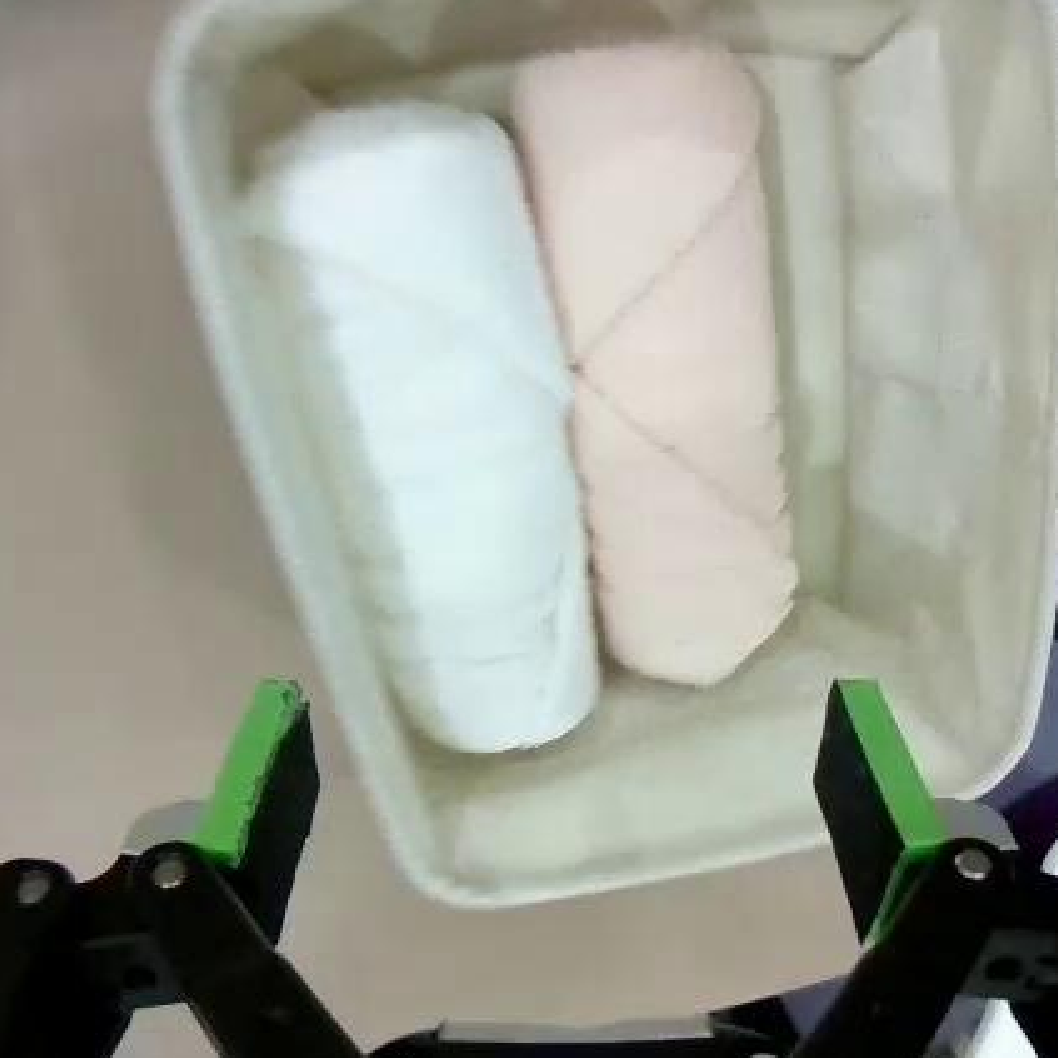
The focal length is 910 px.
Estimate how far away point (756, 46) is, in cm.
28.6
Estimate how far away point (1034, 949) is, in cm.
8.5
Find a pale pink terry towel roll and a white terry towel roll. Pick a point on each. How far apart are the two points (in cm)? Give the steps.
Pale pink terry towel roll: at (639, 136), depth ≈ 23.2 cm
White terry towel roll: at (388, 211), depth ≈ 21.5 cm
Gap in the image plane ≈ 6.8 cm
Depth gap = 23.2 - 21.5 = 1.7 cm
Distance = sqrt(gap in the image plane^2 + depth gap^2) = sqrt(6.8^2 + 1.7^2) = 7.0 cm
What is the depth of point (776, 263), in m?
0.33
